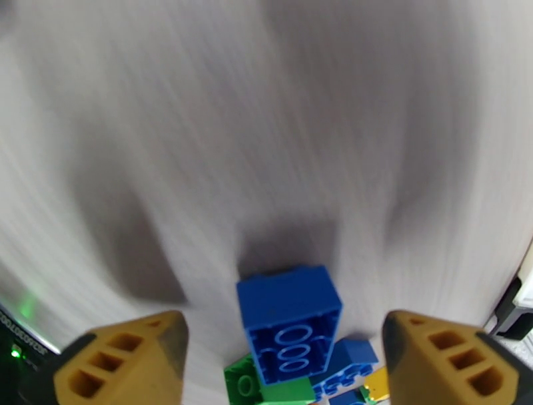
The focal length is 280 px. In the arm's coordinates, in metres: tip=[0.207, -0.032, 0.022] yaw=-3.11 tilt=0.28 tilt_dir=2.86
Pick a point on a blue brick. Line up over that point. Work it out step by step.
Blue brick: pixel (290, 313)
Where the gripper would land: (284, 330)
Error right in the image ≈ 0.001 m
Error up in the image ≈ 0.017 m
Image right, in the arm's axes = (cos(yaw), sin(yaw)) = (cos(-3.11), sin(-3.11)) = (-1.000, -0.032)
Image up, in the arm's axes = (-sin(yaw), cos(yaw)) = (0.032, -1.000)
Move = error right × image right + error up × image up = 0.001 × (-1.000, -0.032) + 0.017 × (0.032, -1.000) = (0.000, -0.017) m
New position = tip + move = (0.207, -0.032) + (0.000, -0.017) = (0.207, -0.049) m
Length of the move = √(0.000² + (-0.017)²) = 0.017 m
Lined up already (within 0.02 m)? 0.017 < 0.02, so yes
